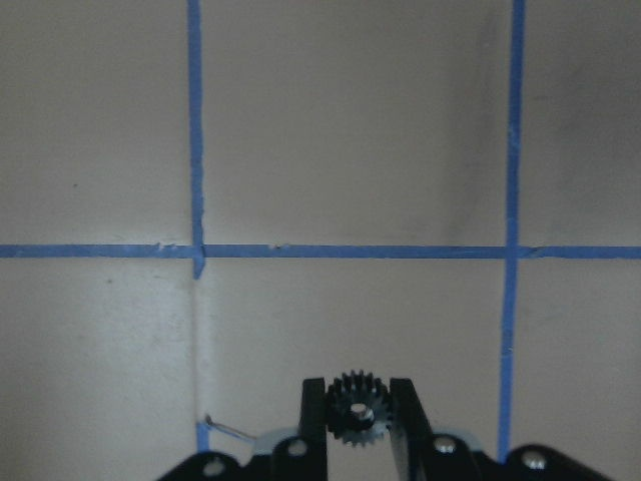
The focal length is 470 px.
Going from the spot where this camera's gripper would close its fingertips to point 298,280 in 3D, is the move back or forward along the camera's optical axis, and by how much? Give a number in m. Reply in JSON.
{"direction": "forward", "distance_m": 0.209}

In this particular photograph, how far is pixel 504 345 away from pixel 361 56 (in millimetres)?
254

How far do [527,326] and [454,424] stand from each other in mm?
100

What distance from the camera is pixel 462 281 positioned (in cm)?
37.1

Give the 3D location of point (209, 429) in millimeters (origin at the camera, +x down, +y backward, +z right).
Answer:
(154, -380, -92)

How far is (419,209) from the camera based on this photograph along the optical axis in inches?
14.35

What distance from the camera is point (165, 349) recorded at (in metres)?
0.373

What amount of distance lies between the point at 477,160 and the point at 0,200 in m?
0.370

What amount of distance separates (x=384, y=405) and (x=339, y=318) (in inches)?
9.22

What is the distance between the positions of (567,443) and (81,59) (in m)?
0.492

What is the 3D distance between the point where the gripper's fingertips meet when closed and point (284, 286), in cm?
21.4

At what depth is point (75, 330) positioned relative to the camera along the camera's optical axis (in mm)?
370

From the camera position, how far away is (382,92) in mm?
355

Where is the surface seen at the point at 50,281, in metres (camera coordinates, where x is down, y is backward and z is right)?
(0.032, -0.366, -0.214)

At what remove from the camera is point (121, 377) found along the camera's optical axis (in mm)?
375

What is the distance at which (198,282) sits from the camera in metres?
0.367

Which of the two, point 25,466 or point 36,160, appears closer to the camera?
point 36,160

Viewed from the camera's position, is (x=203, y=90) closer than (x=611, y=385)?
Yes

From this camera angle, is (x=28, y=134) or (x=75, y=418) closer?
(x=28, y=134)

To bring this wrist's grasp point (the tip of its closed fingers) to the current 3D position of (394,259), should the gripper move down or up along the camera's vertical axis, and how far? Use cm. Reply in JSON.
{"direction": "up", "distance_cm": 4.3}

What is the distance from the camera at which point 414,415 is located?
12.8 centimetres

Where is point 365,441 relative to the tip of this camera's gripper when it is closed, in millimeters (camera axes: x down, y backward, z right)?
(0, 26, 0)

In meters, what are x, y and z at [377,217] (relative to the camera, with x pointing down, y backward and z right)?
(-0.018, -0.364, 0.043)

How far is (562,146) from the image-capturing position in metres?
0.361

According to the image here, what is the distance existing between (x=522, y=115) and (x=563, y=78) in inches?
1.64
